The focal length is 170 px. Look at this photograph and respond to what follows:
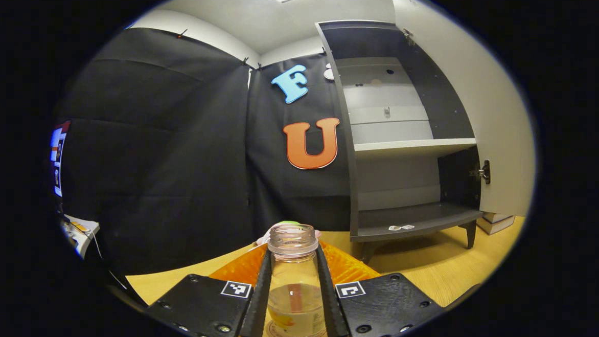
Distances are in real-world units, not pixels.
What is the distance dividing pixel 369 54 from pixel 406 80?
0.785ft

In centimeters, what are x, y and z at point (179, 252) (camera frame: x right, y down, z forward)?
(-62.2, 49.0, 56.0)

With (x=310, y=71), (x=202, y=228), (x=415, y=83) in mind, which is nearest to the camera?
(x=415, y=83)

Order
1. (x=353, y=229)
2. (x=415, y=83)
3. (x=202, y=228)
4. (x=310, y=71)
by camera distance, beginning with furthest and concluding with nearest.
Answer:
(x=310, y=71) → (x=202, y=228) → (x=415, y=83) → (x=353, y=229)

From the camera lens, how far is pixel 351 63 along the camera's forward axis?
0.611 metres

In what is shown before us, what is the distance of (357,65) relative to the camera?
603 millimetres

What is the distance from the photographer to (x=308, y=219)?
0.825m

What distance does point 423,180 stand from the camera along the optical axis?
0.492m

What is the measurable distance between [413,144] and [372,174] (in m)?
0.283

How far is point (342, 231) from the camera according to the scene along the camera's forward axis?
733 millimetres

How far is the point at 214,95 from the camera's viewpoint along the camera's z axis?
0.834 metres

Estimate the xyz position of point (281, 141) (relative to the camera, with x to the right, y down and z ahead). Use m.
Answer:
(-0.101, -0.176, 0.920)

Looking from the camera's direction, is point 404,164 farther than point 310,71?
No

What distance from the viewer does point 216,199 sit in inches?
31.30

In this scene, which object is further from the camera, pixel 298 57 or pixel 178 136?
pixel 298 57

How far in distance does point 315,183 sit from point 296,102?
0.576 metres

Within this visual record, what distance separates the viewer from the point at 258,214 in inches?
36.13

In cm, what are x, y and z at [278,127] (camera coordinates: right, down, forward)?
(-12.7, -27.8, 94.4)

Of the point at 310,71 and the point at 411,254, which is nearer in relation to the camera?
the point at 411,254

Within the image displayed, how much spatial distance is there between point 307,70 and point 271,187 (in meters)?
0.941

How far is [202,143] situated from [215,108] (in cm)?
27.5

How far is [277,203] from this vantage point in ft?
2.950

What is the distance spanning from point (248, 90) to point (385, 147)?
1153mm
